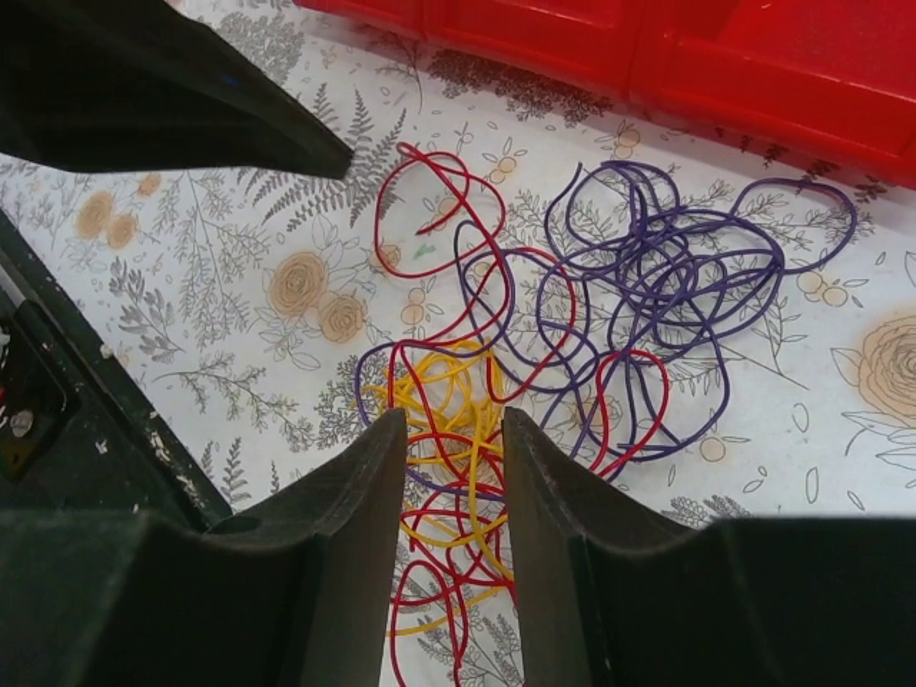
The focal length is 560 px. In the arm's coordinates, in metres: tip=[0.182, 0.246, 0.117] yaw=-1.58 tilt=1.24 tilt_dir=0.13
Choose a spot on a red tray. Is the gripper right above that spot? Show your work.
Red tray: pixel (812, 78)
Where the gripper would land: (548, 469)
Error right in the image ≈ 0.114 m
Error up in the image ≈ 0.125 m
Image right, in the arm's axes = (cos(yaw), sin(yaw)) = (cos(-1.58), sin(-1.58)) = (-0.009, -1.000)
Image up, in the arm's axes = (-sin(yaw), cos(yaw)) = (1.000, -0.009)
Move = error right × image right + error up × image up = 0.114 × (-0.009, -1.000) + 0.125 × (1.000, -0.009) = (0.124, -0.115) m
Target = tip + move = (0.182, 0.246) + (0.124, -0.115) = (0.306, 0.131) m
Distance to move = √(0.124² + (-0.115)²) = 0.169 m
Lined up (within 0.02 m)? 0.169 ≥ 0.02, so no
